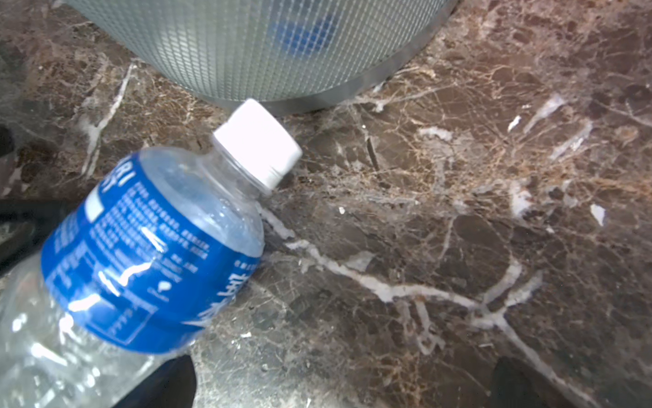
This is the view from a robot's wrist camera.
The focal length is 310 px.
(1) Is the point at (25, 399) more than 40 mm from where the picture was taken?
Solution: Yep.
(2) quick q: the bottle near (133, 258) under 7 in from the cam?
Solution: Yep.
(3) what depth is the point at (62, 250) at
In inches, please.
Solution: From the viewpoint of this photo, the point at (62, 250) is 4.1 in away.
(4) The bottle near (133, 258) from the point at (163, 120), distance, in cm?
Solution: The distance from the bottle near (133, 258) to the point at (163, 120) is 11.4 cm.
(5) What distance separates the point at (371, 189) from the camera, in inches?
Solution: The distance from the camera to the point at (371, 189) is 5.9 in.
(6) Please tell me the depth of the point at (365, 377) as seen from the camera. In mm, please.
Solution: From the viewpoint of this photo, the point at (365, 377) is 134 mm away.
